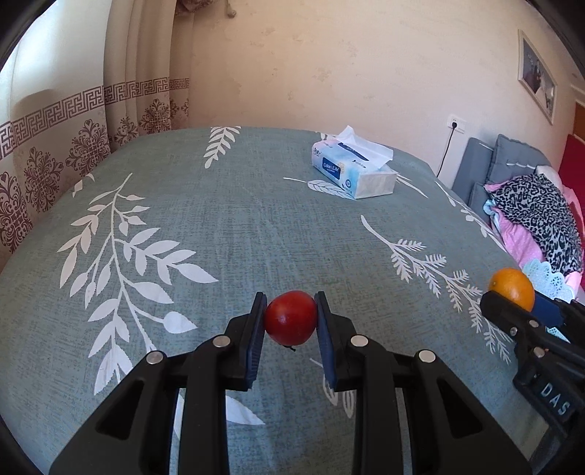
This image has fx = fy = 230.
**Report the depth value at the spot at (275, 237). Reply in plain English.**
Looks like 23.7 cm.

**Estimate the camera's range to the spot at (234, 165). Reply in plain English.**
I'd say 35.0 cm.

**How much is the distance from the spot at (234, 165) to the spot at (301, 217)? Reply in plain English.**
Just about 16.8 cm.

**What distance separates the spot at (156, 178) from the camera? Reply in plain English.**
It's roughly 30.1 cm from the lens.

